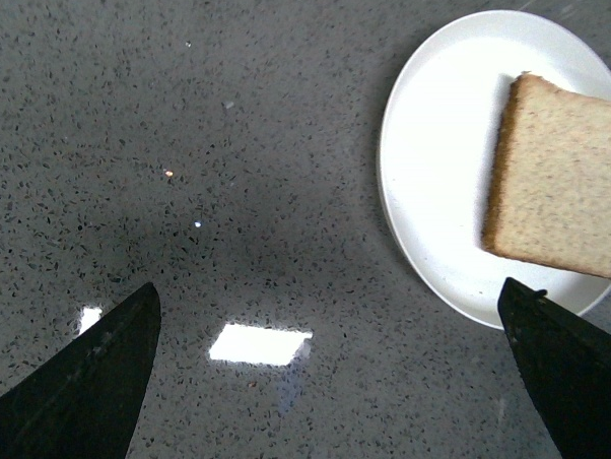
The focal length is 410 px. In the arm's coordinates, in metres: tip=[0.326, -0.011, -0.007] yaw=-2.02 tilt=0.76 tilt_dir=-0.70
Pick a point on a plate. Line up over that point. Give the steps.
Plate: at (447, 99)
Going straight down, the gripper lands at: (252, 298)
Offset right in the image ≈ 0.112 m
Offset up in the image ≈ 0.120 m
Image right, in the arm's axes = (cos(yaw), sin(yaw)) = (cos(-2.02), sin(-2.02)) = (-0.434, -0.901)
Image up, in the arm's axes = (-sin(yaw), cos(yaw)) = (0.901, -0.434)
Move = offset right × image right + offset up × image up = 0.112 × (-0.434, -0.901) + 0.120 × (0.901, -0.434) = (0.060, -0.153) m
Goal = tip + move = (0.326, -0.011) + (0.060, -0.153) = (0.386, -0.164) m
Length of the move = √(0.060² + (-0.153)²) = 0.164 m
Lined up before moving (within 0.02 m)? 0.164 ≥ 0.02, so no
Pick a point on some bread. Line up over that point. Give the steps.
Bread: at (548, 205)
Going straight down, the gripper lands at: (252, 298)
Offset right in the image ≈ 0.169 m
Offset up in the image ≈ 0.056 m
Image right, in the arm's axes = (cos(yaw), sin(yaw)) = (cos(-2.02), sin(-2.02)) = (-0.434, -0.901)
Image up, in the arm's axes = (-sin(yaw), cos(yaw)) = (0.901, -0.434)
Move = offset right × image right + offset up × image up = 0.169 × (-0.434, -0.901) + 0.056 × (0.901, -0.434) = (-0.023, -0.177) m
Goal = tip + move = (0.326, -0.011) + (-0.023, -0.177) = (0.303, -0.188) m
Length of the move = √((-0.023)² + (-0.177)²) = 0.178 m
Lined up before moving (within 0.02 m)? 0.178 ≥ 0.02, so no
